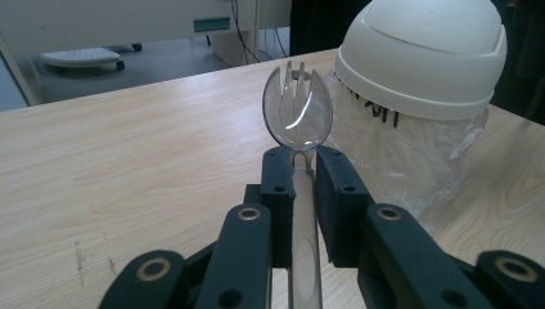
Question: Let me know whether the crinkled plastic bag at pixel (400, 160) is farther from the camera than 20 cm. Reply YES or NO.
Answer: YES

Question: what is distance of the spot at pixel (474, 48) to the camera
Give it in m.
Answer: 0.196 m

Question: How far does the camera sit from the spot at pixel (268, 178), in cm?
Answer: 8.6 cm

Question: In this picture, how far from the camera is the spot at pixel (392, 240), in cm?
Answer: 6.1 cm

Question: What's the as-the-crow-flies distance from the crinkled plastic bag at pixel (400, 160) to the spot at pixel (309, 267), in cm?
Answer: 19.2 cm

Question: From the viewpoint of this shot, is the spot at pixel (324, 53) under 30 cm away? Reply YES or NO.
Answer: NO

